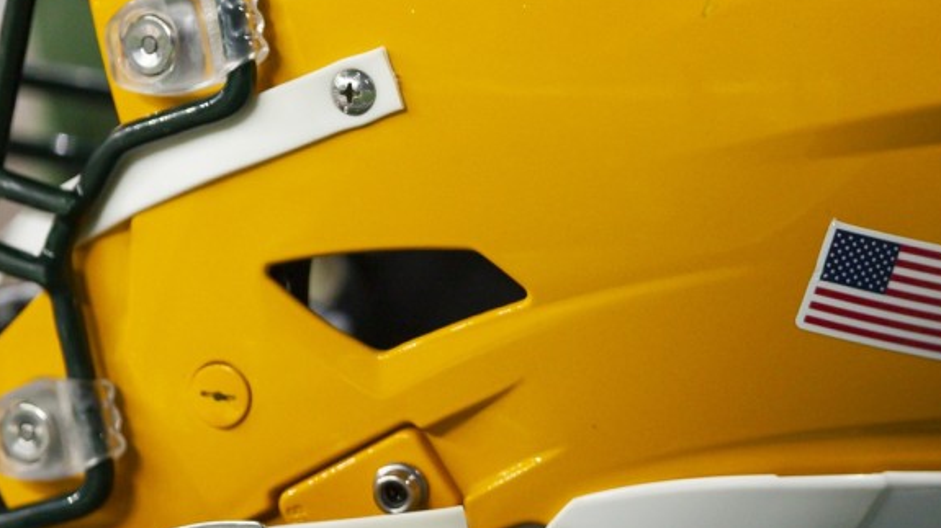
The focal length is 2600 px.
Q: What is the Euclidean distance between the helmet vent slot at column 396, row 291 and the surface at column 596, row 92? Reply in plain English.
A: Roughly 10.1 cm.
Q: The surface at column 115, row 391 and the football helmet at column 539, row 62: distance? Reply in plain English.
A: Approximately 12.1 cm.
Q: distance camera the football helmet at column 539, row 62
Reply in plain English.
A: Roughly 53.6 cm.
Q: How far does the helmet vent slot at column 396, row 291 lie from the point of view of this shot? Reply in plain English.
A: Somewhere near 61.2 cm.
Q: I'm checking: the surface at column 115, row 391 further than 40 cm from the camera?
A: Yes
